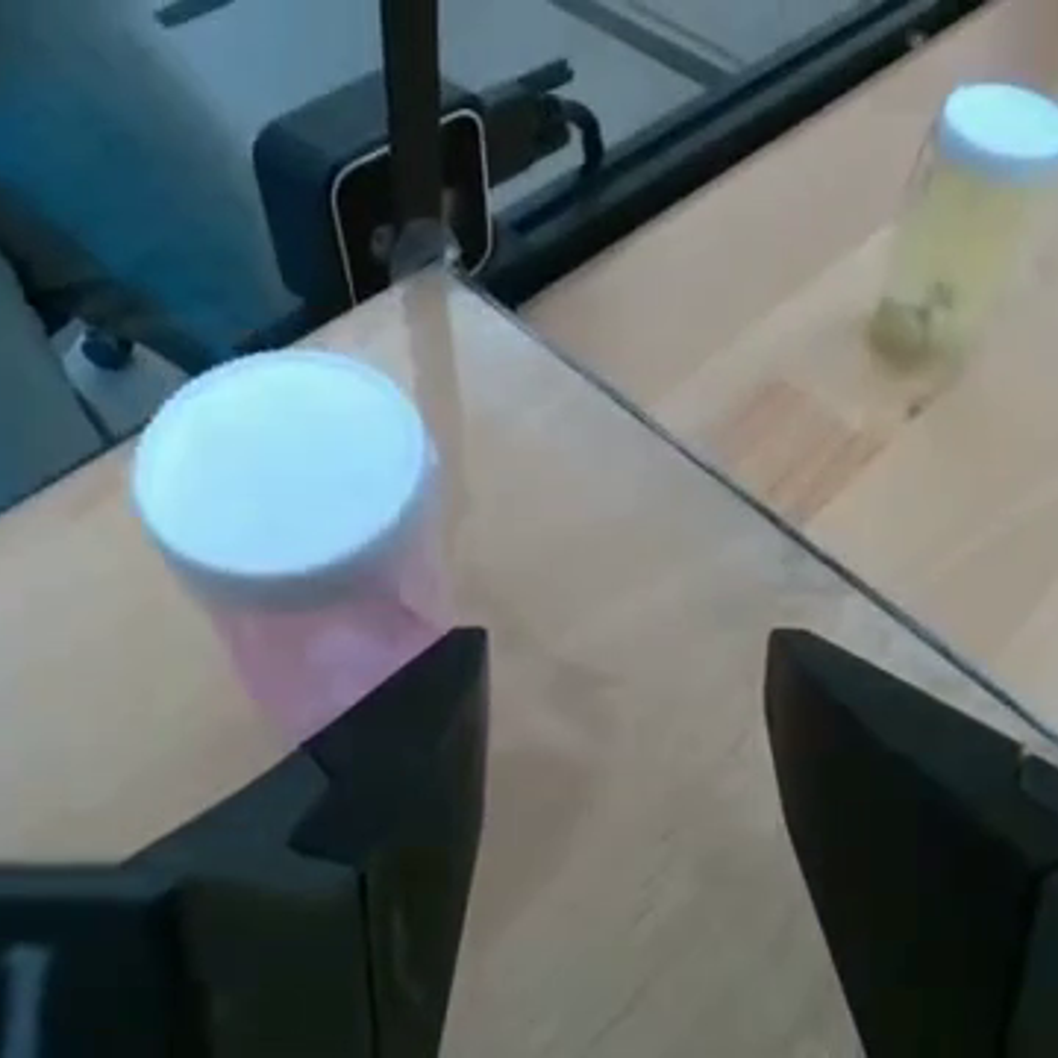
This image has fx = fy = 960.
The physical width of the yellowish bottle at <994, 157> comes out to 3.1 cm.
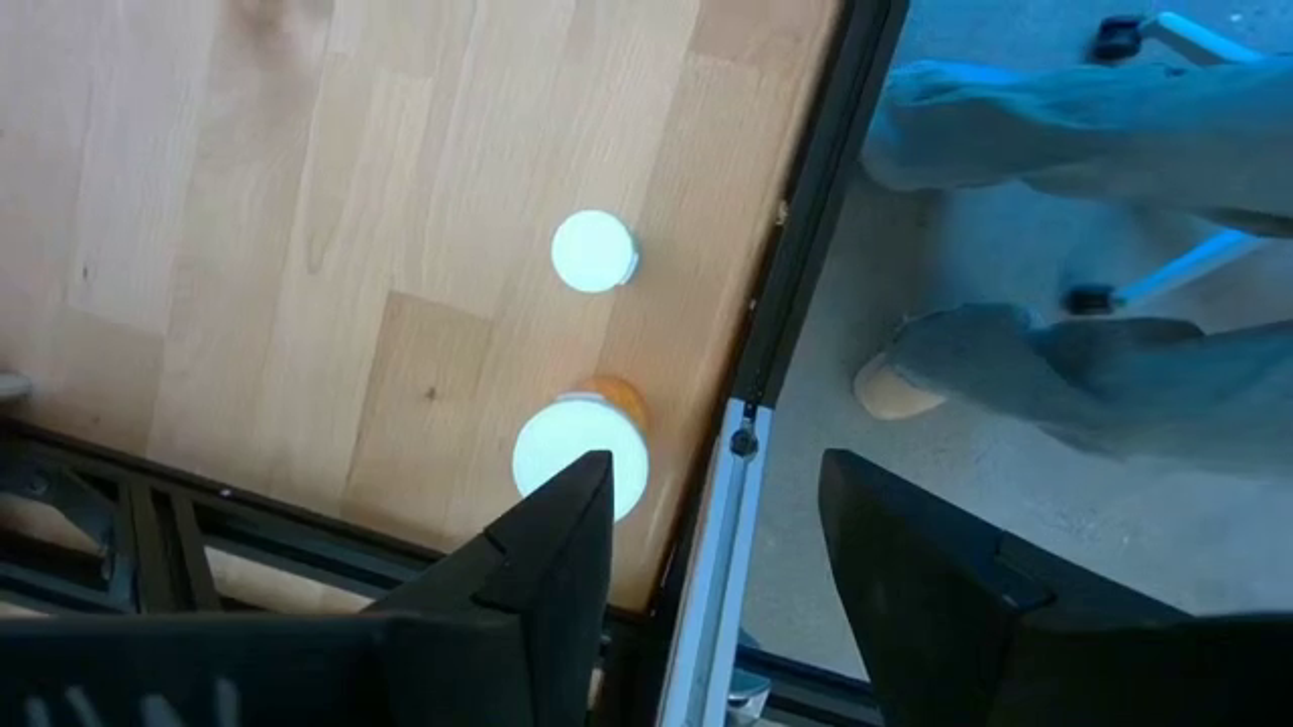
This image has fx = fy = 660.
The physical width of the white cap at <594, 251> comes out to 2.7 cm.
